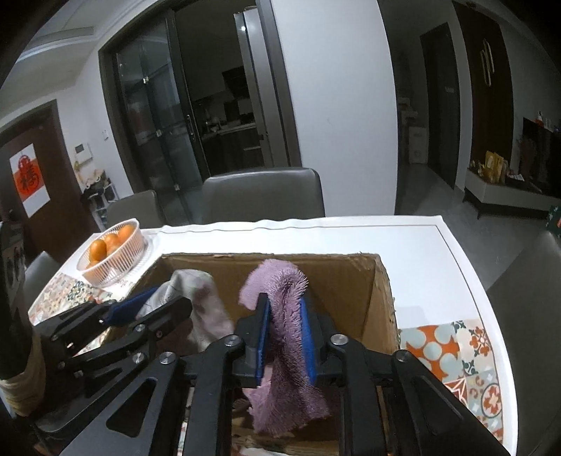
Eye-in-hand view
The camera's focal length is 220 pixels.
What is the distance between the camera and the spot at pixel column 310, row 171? 50 cm
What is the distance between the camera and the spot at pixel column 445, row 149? 200 cm
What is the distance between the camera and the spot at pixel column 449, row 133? 180 cm
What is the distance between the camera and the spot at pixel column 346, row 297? 20 cm
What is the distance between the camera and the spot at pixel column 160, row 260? 21 cm
